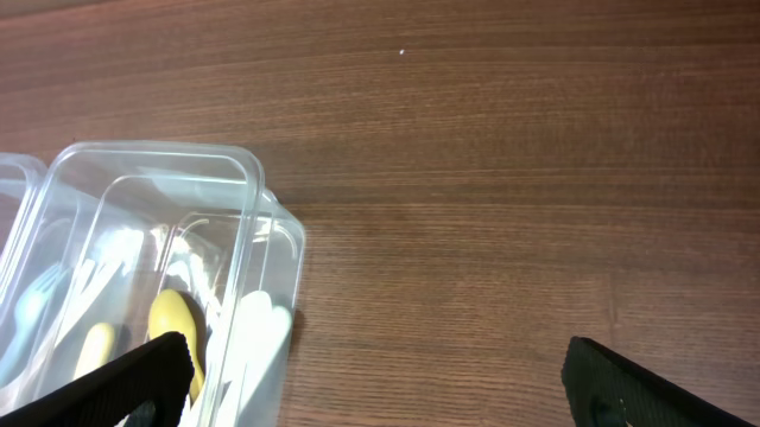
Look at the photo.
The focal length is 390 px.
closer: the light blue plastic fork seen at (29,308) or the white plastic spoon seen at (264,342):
white plastic spoon
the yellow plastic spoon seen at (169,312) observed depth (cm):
26.4
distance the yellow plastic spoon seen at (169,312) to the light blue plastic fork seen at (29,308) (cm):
12.8
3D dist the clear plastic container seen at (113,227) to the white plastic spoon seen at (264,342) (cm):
16.9
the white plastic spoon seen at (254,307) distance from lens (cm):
25.6
